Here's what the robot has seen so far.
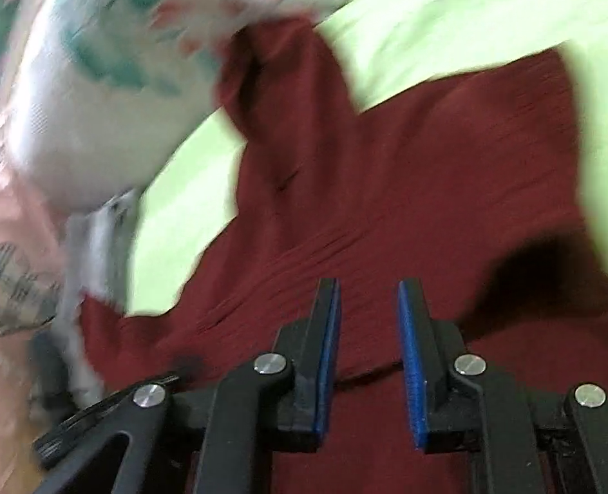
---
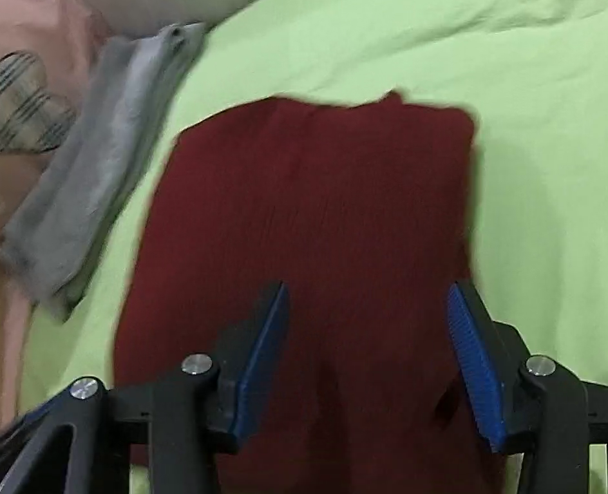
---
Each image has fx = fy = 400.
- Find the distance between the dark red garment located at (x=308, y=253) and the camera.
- 181 mm.
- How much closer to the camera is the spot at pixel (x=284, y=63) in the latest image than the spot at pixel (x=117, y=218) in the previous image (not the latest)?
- 308 mm.
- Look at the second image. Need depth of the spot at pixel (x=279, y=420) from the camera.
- 155 mm.
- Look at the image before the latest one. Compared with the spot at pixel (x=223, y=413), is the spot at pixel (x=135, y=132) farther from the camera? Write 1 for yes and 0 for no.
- 1
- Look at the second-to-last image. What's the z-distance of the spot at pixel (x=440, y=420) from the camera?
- 69 mm.
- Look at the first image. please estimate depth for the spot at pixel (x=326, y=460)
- 230 mm.
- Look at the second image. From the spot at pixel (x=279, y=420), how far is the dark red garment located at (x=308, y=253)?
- 76 mm.
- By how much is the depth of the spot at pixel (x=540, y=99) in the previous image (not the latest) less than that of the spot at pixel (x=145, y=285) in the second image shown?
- 51 mm.
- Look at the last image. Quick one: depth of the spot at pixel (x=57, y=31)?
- 572 mm.
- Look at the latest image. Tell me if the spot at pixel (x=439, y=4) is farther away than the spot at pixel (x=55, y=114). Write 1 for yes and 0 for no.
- 0
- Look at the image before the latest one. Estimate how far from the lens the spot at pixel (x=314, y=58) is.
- 393 mm.
